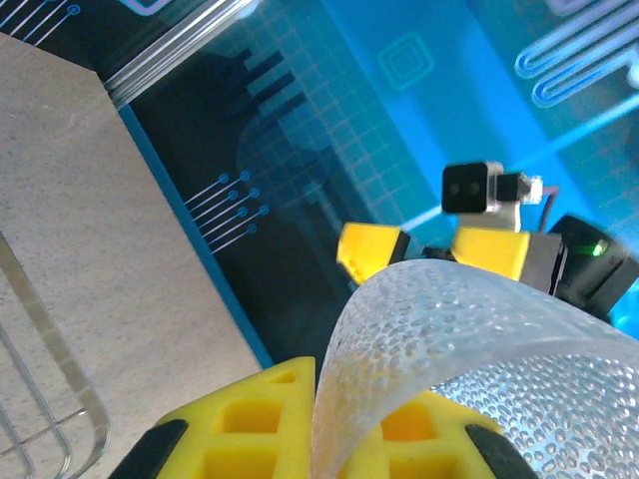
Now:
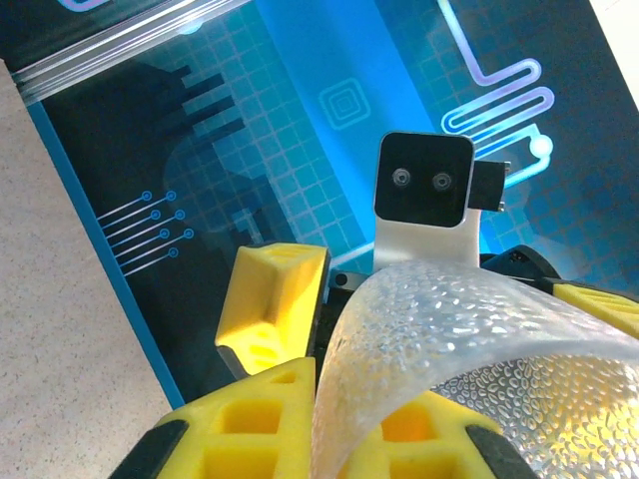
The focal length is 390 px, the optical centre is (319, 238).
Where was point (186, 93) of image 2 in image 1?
[249, 75]
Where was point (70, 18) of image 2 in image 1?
[143, 23]
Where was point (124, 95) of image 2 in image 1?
[195, 86]
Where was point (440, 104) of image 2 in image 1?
[513, 43]
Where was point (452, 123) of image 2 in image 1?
[529, 63]
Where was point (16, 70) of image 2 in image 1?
[106, 79]
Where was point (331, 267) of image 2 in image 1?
[407, 231]
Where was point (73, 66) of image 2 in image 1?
[150, 67]
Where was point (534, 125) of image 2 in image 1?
[633, 50]
